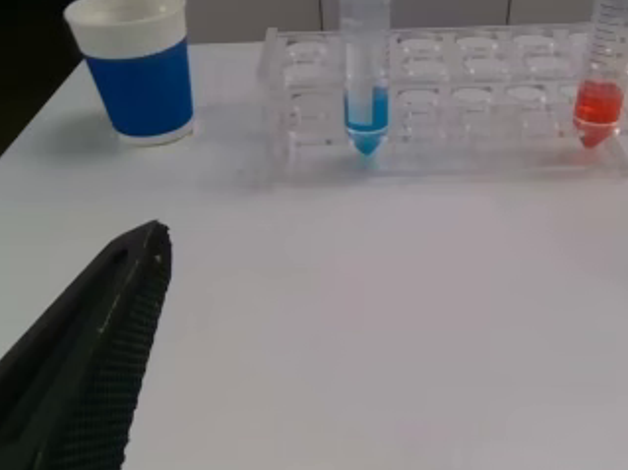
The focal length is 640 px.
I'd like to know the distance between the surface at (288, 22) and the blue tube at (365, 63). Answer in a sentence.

The surface at (288, 22) and the blue tube at (365, 63) are 106.2 cm apart.

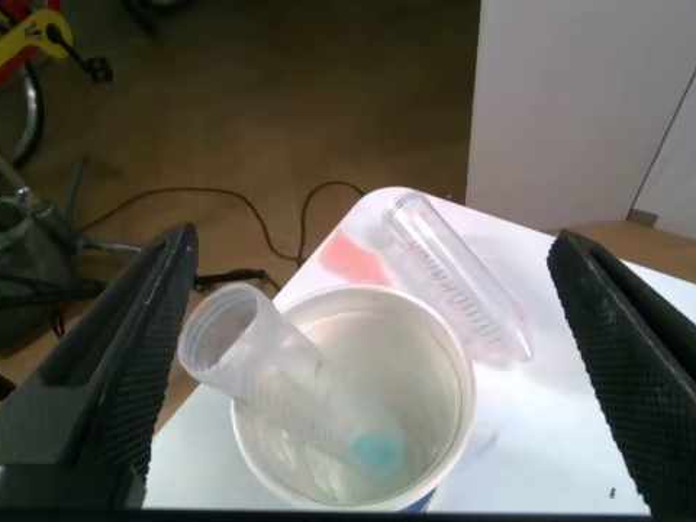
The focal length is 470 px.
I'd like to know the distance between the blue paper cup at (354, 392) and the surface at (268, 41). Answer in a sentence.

The blue paper cup at (354, 392) and the surface at (268, 41) are 224.3 cm apart.

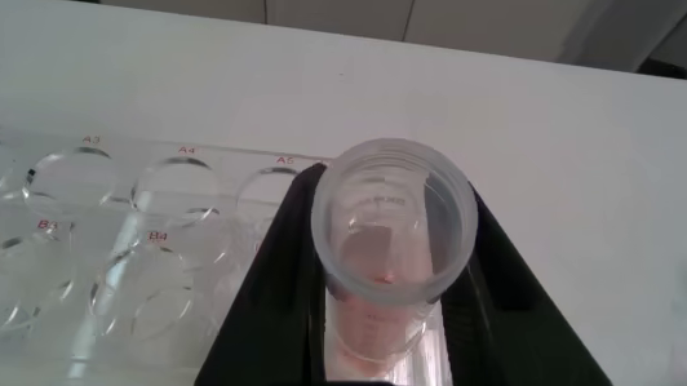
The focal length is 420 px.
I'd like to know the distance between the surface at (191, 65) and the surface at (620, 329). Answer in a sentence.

The surface at (191, 65) and the surface at (620, 329) are 29.0 cm apart.

